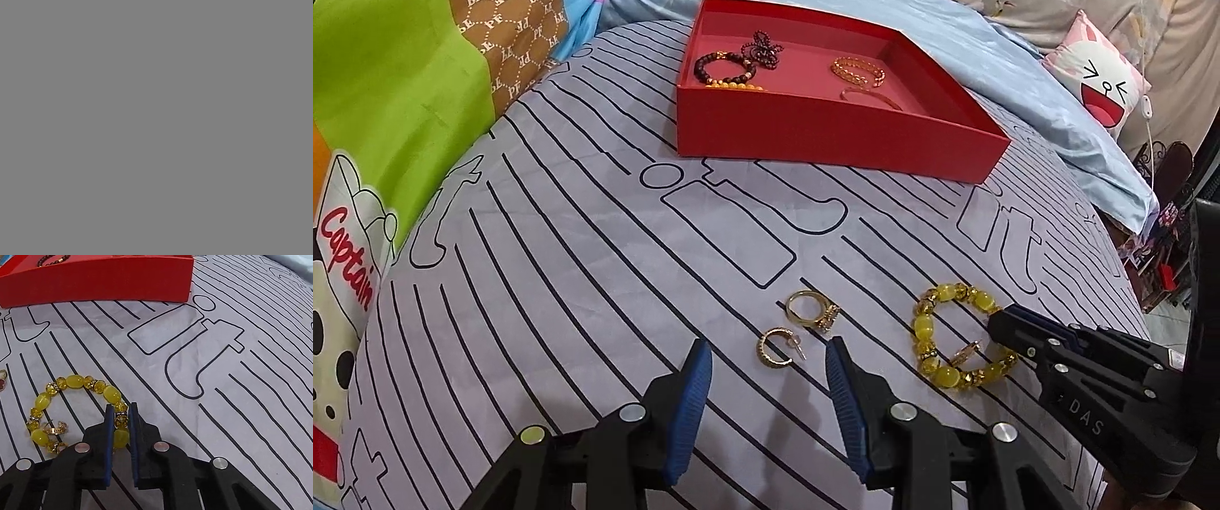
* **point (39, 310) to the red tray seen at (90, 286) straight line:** 7.0 cm
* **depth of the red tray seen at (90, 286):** 16.1 cm
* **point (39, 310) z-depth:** 17.3 cm
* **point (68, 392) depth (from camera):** 13.1 cm
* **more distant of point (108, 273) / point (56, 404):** point (108, 273)
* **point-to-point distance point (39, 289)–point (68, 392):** 12.4 cm
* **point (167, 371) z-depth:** 14.3 cm
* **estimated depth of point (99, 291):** 16.8 cm
